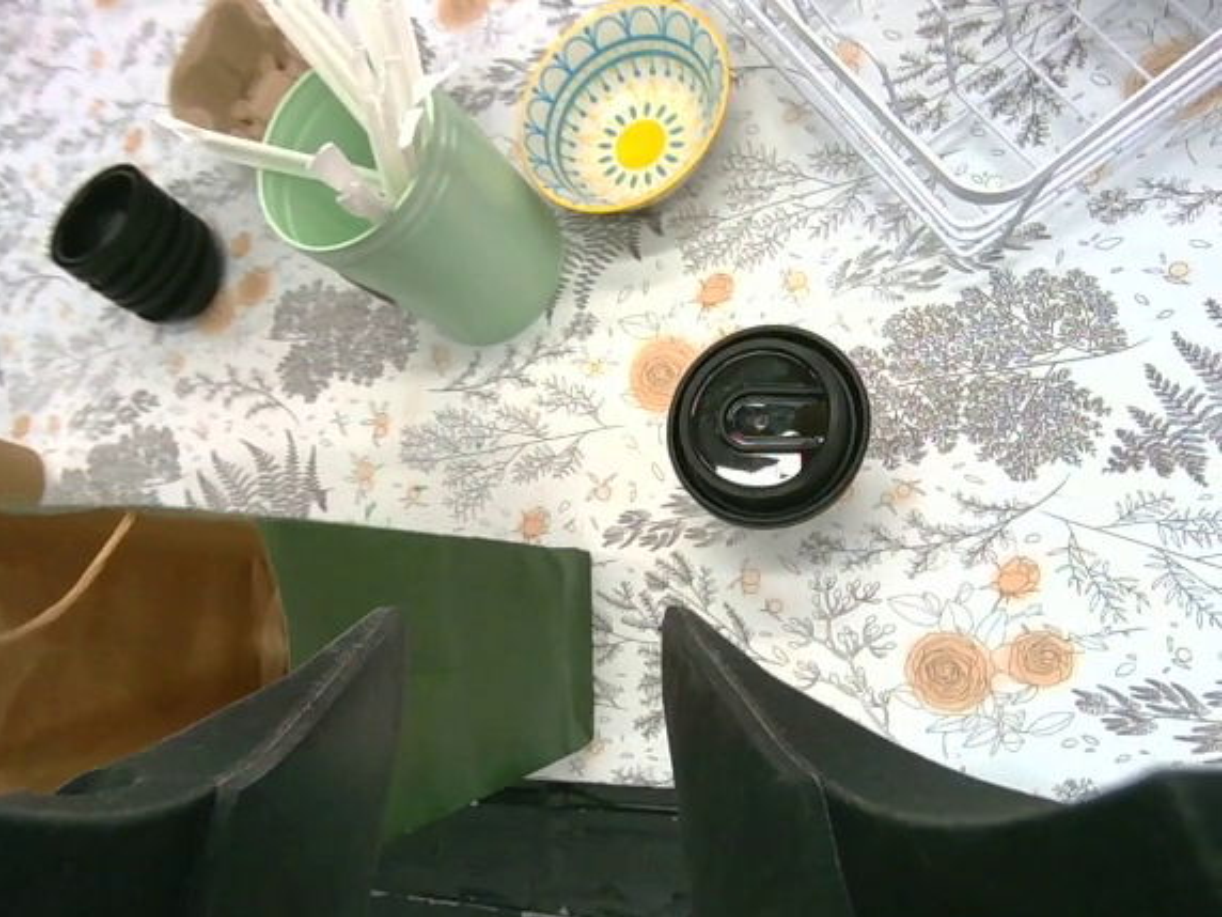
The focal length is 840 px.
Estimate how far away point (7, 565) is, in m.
0.362
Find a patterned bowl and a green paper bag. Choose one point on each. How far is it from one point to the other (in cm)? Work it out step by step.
Patterned bowl: pixel (627, 97), depth ≈ 50.2 cm
Green paper bag: pixel (498, 610), depth ≈ 38.6 cm
Gap in the image plane ≈ 30.4 cm
Depth gap = 50.2 − 38.6 = 11.6 cm
Straight-line distance = √(gap in the image plane² + depth gap²) = √(30.4² + 11.6²) = 32.5 cm
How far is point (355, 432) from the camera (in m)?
0.578
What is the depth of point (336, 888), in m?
0.100
